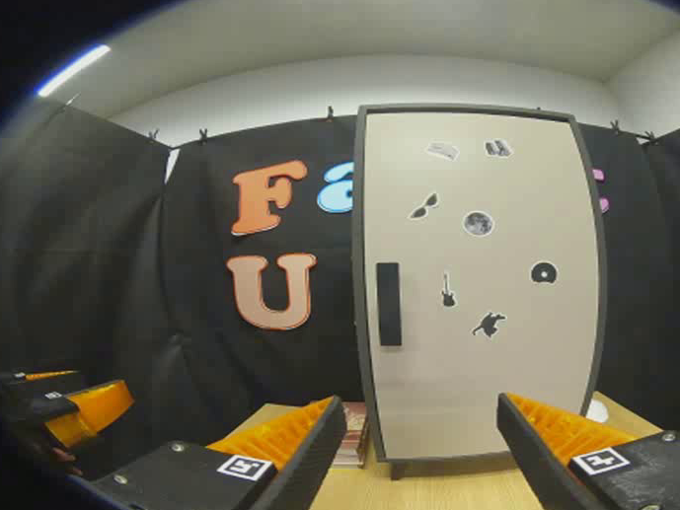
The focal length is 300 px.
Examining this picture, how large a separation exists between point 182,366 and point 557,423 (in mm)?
1240

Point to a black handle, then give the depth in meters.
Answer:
(388, 303), 0.442 meters

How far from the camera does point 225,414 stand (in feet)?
3.38

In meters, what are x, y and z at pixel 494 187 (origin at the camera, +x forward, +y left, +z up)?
(0.418, -0.236, 0.130)

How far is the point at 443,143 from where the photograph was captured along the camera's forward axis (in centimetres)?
44.1

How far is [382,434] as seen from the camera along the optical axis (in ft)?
1.53

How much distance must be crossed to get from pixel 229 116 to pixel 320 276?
2.946ft

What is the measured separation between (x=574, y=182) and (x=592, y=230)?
0.338 ft

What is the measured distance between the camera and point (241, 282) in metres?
1.05

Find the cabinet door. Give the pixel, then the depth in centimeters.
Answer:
(478, 281), 42.3 centimeters

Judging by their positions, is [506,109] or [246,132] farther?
[246,132]

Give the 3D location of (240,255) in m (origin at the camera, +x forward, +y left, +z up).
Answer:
(1.065, 0.376, 0.008)

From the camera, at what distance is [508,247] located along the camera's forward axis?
41.1 cm

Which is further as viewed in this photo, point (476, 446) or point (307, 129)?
point (307, 129)

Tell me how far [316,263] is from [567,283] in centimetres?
78.8

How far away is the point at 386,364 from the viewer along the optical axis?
45.9cm

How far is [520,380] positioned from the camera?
400 millimetres

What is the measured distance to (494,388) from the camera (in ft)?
1.35

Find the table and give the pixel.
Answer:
[451,509]
